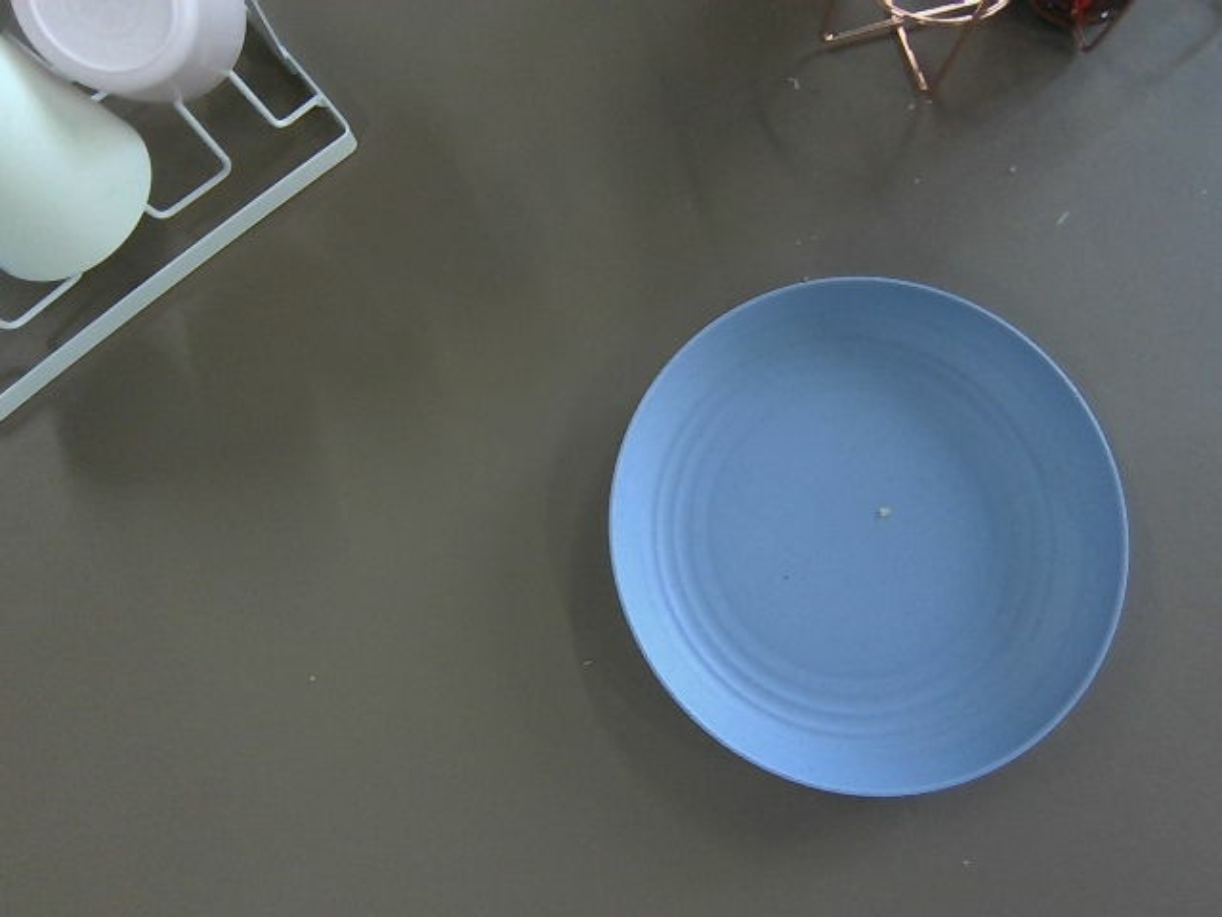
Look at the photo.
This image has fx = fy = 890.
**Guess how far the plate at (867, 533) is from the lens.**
409 millimeters

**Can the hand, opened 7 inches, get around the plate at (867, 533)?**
No

